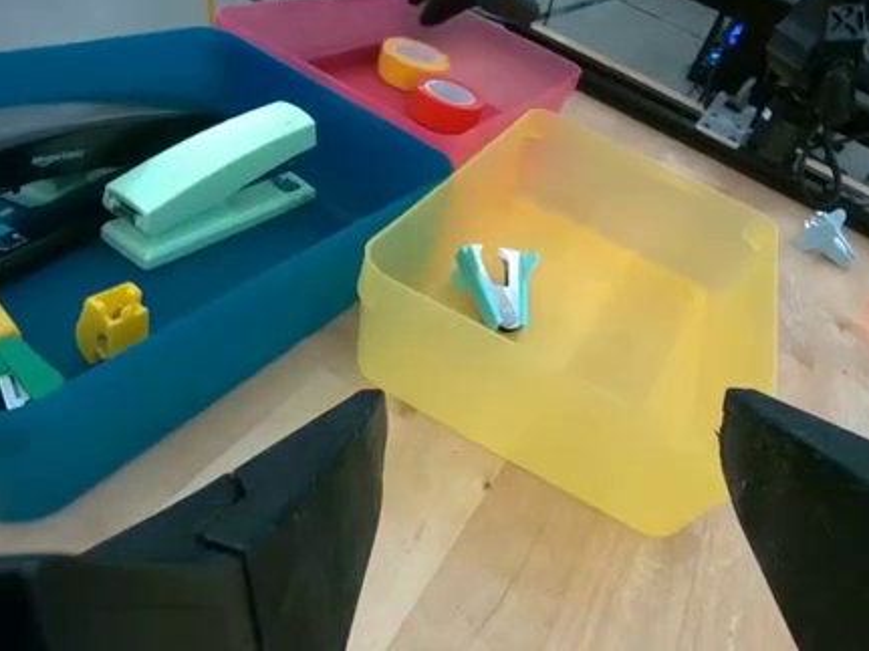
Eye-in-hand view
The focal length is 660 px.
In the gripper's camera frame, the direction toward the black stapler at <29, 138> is up.
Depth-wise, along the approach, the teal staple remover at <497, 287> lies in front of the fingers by 24.4 cm.
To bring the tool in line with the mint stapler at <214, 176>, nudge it left.
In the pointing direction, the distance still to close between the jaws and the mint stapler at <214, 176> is 22.4 cm.
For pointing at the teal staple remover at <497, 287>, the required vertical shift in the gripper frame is down.
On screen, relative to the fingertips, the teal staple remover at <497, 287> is higher.
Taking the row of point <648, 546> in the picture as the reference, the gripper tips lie above it.
